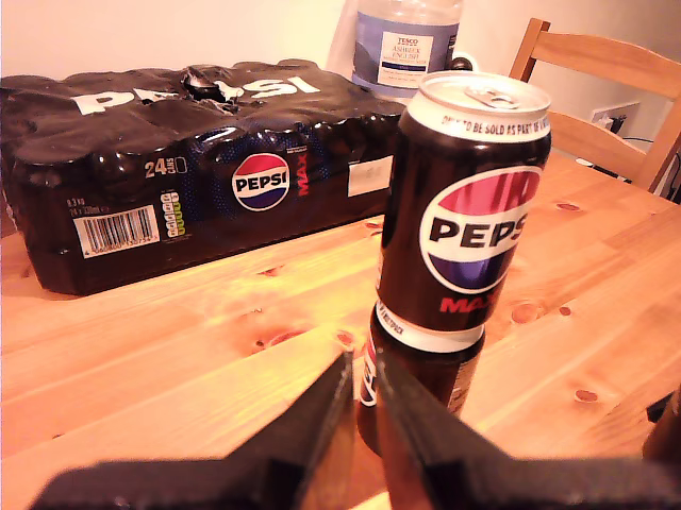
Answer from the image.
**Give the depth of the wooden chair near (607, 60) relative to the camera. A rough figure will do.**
32 inches

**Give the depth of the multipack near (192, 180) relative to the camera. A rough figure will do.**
17 inches

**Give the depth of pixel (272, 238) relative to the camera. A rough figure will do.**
20 inches

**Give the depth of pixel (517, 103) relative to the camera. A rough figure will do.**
7 inches

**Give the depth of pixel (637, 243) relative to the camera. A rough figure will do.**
22 inches

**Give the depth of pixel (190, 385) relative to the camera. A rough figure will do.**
14 inches

